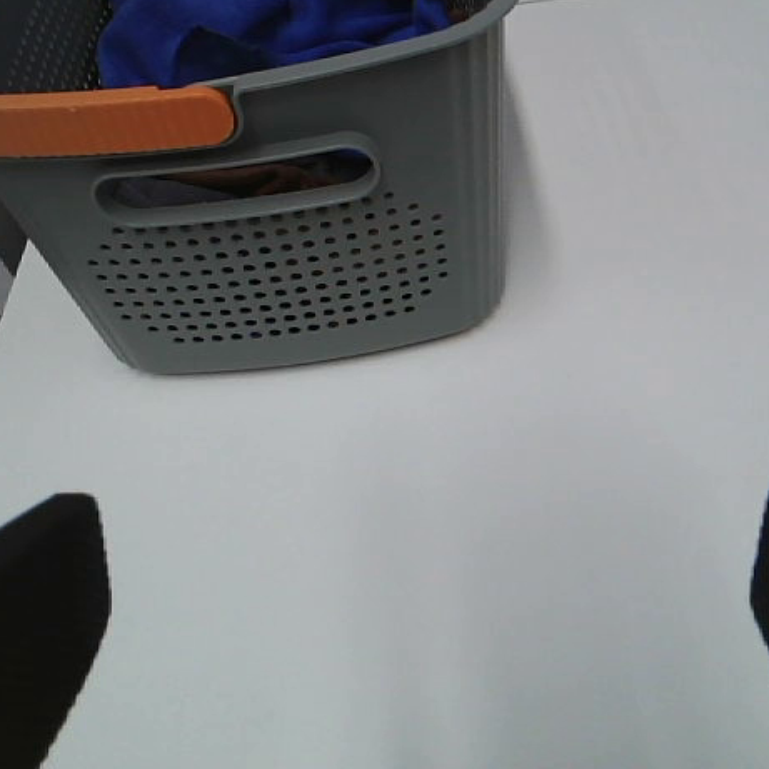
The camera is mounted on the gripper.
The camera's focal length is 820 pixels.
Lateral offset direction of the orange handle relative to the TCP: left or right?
left
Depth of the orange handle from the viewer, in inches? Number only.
12.2
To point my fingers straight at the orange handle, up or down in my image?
up
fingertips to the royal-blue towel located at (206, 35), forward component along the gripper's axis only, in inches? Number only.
15.6
